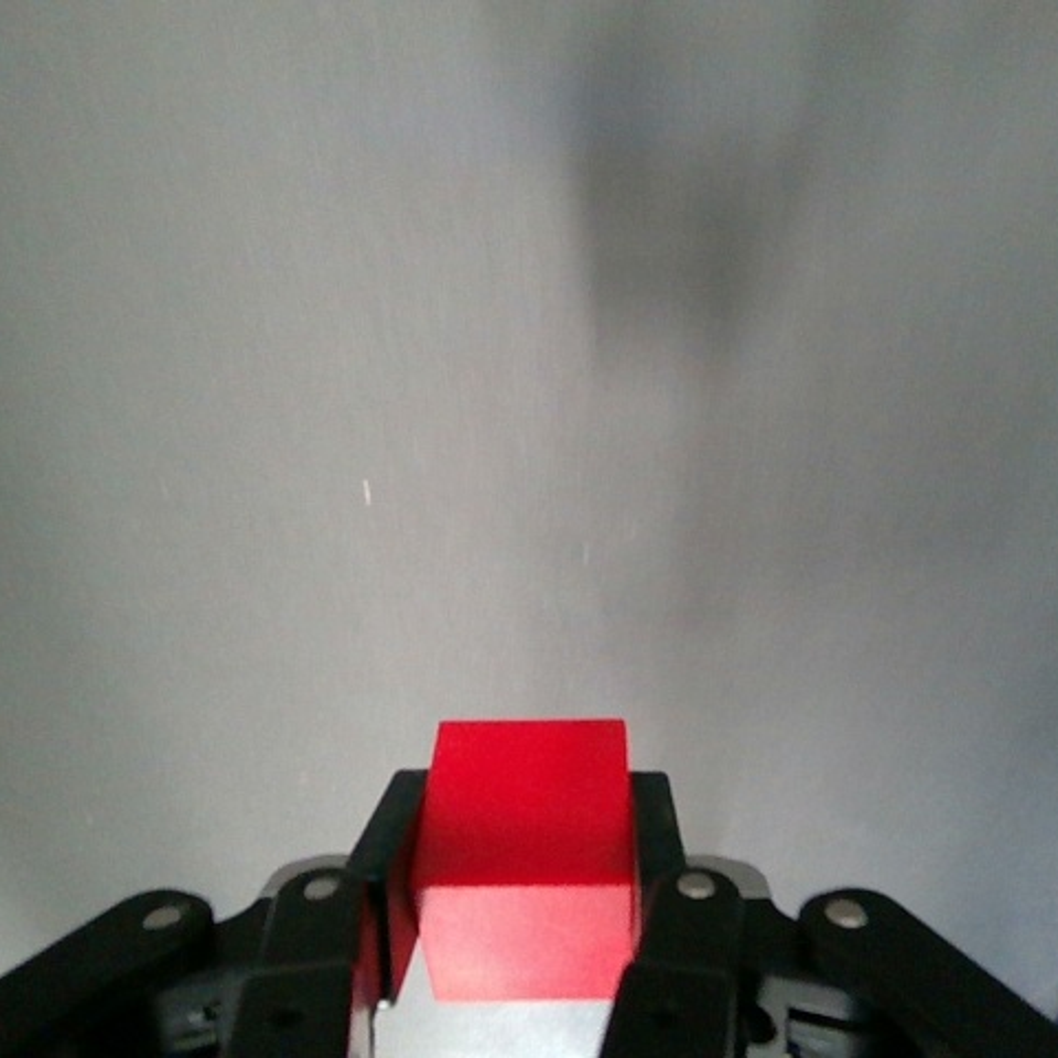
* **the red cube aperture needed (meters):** 0.033
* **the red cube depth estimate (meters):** 0.130
